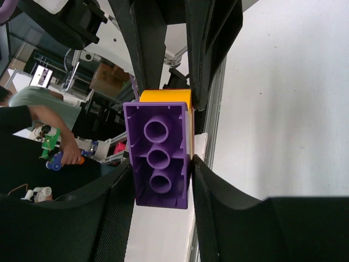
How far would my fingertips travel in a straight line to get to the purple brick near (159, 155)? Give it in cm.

2.6 cm.

